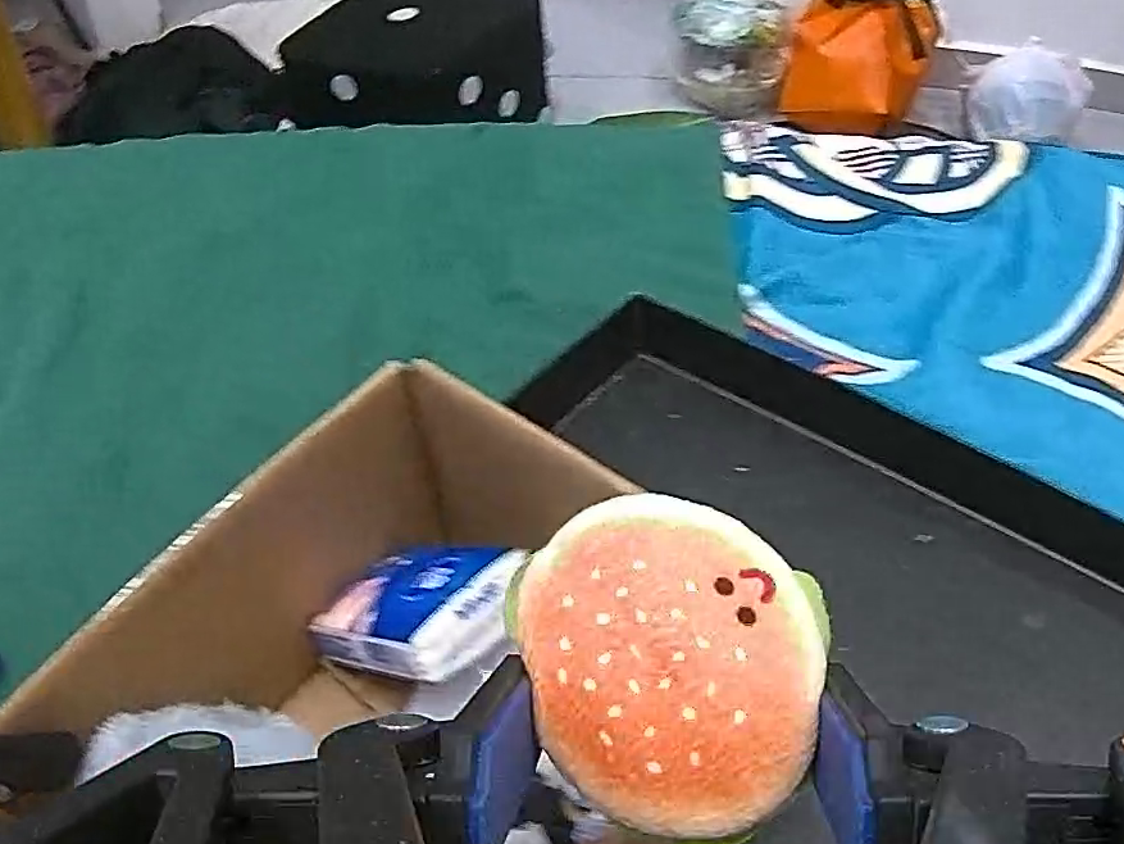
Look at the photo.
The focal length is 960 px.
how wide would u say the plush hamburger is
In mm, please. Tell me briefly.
Around 42 millimetres across.
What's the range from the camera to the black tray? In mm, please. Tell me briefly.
Approximately 341 millimetres.
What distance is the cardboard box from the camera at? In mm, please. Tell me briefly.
The depth is 258 millimetres.
